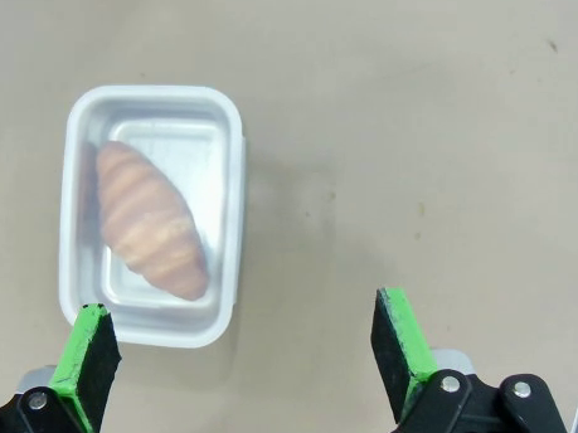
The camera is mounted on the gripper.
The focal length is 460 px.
Planning a pinch grasp on the uncovered container at pixel 183,126: how wide is it, in cm? Just the number.
14.7

Determine whether the croissant roll at pixel 147,220 is narrower than 10 cm.
Yep

Check the length of the croissant roll at pixel 147,220. (Unit: cm) Just the number.
12.8

The croissant roll at pixel 147,220 is how far from the camera, in cm? Just the number.
34.7

Actual length of the uncovered container at pixel 183,126, please. (Unit: cm) Just the number.
21.0

